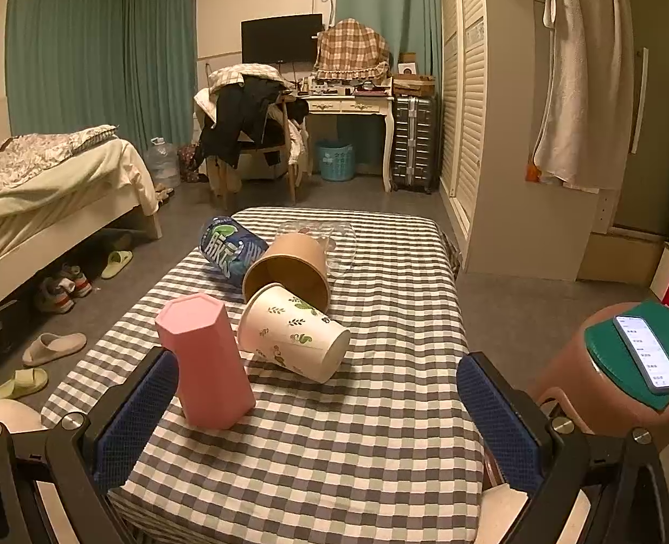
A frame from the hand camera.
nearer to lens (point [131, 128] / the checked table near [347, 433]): checked table near [347, 433]
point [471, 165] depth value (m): 1.58
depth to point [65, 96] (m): 1.95
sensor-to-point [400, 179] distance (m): 2.36
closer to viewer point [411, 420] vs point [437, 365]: point [411, 420]
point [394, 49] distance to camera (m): 2.18
